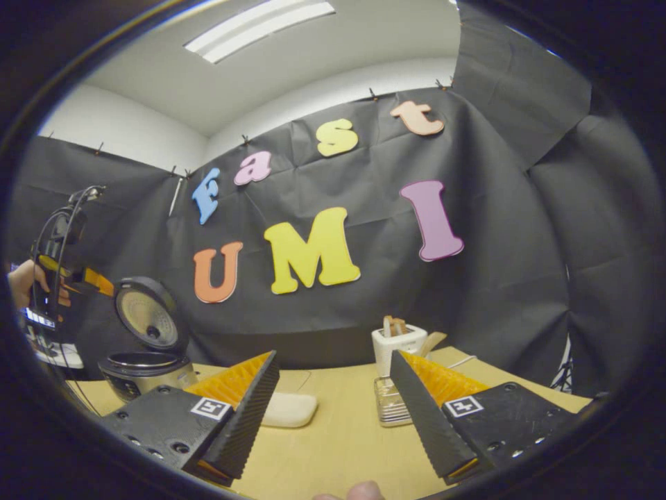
**how far away is pixel (x=442, y=133) from the camera in this shot
A: 287.9 centimetres
B: 545.6 centimetres
C: 80.1 centimetres
D: 151.9 centimetres**
C

**In terms of depth, which comes first from the camera: pixel (x=177, y=220) or pixel (x=277, y=221)?
A: pixel (x=177, y=220)
B: pixel (x=277, y=221)**
B

**How long would a straight line from pixel (x=311, y=256) to pixel (x=277, y=221) be?
A: 15.7 centimetres
B: 9.9 centimetres
C: 25.0 centimetres**
C

**What distance separates pixel (x=299, y=310) from the camera?
A: 49.6 centimetres
B: 208.0 centimetres
C: 80.0 centimetres
D: 129.0 centimetres**
C

**How far is it from pixel (x=177, y=220) over to pixel (x=299, y=310)?
A: 69.6 centimetres
B: 106.6 centimetres
C: 45.4 centimetres
D: 163.3 centimetres**
B

**How far does the camera sit from pixel (x=311, y=256)?
A: 55.5 centimetres
B: 83.7 centimetres**
B

**What distance is pixel (x=236, y=270) from the camera at?
A: 47.8 centimetres
B: 94.3 centimetres
C: 24.3 centimetres
D: 185.9 centimetres**
B

**How far into the scene is pixel (x=319, y=175), counting from the camera?
A: 95.5 centimetres
B: 60.5 centimetres**
A

